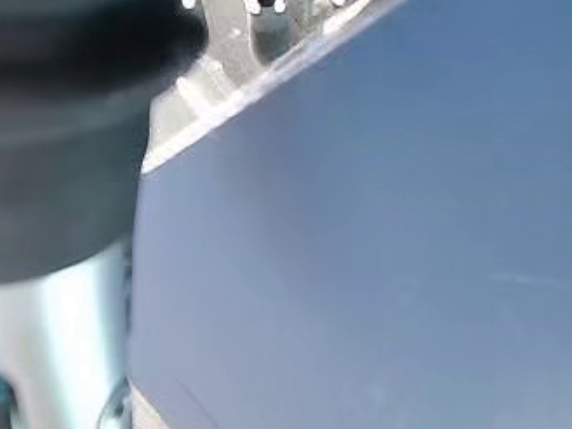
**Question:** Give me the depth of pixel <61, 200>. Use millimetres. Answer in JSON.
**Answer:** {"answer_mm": 59}

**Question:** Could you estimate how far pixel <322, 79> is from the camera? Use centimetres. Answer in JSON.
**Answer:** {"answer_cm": 7.7}

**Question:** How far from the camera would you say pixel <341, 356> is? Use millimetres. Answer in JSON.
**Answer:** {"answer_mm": 103}

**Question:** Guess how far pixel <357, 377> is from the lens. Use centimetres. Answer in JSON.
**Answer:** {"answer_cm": 10.4}

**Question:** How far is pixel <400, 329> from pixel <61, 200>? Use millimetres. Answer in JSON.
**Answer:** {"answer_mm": 59}

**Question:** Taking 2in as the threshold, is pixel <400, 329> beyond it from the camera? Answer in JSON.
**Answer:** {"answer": true}

